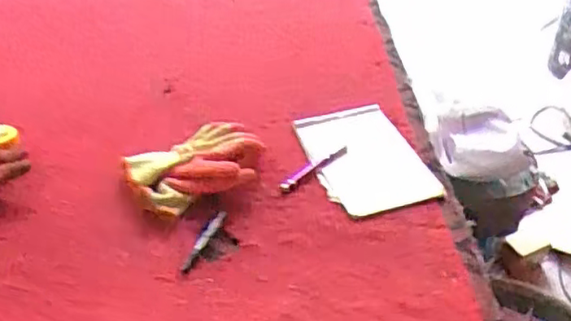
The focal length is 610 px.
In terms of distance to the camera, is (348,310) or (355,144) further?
(355,144)

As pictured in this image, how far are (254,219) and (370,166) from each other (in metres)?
0.233

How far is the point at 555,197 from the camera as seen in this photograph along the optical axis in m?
2.344

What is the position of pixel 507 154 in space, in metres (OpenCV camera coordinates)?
(0.589, -0.016, 1.620)

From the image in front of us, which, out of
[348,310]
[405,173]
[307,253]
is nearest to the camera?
[348,310]

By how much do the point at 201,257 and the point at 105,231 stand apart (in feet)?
0.535

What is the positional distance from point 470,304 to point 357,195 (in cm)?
25.6

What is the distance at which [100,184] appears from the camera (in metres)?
1.037

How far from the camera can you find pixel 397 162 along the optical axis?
107.0cm

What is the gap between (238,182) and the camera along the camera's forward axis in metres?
1.012

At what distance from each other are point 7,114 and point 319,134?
763mm

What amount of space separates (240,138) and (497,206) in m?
0.979

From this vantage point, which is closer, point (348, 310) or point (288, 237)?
point (348, 310)

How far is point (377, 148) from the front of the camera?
3.641ft

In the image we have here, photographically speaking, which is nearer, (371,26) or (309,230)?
(309,230)

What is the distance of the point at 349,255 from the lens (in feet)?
3.066

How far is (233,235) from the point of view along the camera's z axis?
0.957 meters

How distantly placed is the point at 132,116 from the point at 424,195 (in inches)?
25.10

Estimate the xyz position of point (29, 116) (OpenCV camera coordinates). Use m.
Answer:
(-0.584, -0.101, 1.394)

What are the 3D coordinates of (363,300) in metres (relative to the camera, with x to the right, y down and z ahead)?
(0.112, 0.199, 0.872)

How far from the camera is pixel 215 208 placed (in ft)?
3.202

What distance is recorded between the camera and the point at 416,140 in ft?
3.848

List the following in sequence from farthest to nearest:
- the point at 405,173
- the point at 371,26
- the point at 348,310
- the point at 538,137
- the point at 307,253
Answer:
the point at 538,137 → the point at 371,26 → the point at 405,173 → the point at 307,253 → the point at 348,310
